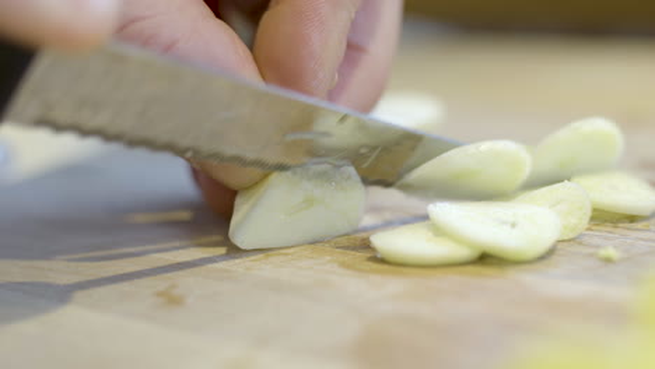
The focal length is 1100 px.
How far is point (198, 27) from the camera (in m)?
0.163
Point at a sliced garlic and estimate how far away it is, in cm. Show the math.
Position in the image: (470, 172)
Endpoints: (396, 185), (529, 161)
Apparent span = √((529 - 396)² + (185 - 161)²) = 135 px
True span ≈ 2.1 cm
Distance = focal length · true span / apparent span = 1100 · 2.1 / 135 = 17.1 cm
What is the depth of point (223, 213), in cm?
19.5
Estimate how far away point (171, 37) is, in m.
0.160
